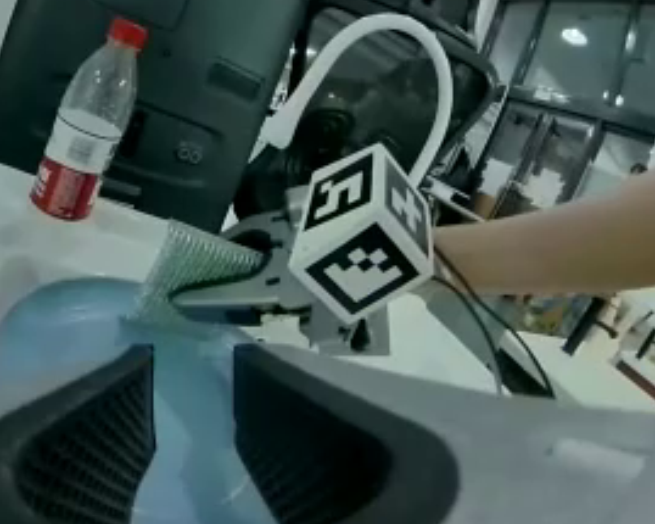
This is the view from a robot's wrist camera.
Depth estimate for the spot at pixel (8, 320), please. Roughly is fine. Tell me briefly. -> The camera sees the spot at pixel (8, 320) at a depth of 190 millimetres.
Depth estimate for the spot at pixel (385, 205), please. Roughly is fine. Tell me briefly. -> The camera sees the spot at pixel (385, 205) at a depth of 208 millimetres.
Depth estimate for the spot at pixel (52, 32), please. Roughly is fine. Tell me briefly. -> The camera sees the spot at pixel (52, 32) at a depth of 377 millimetres.
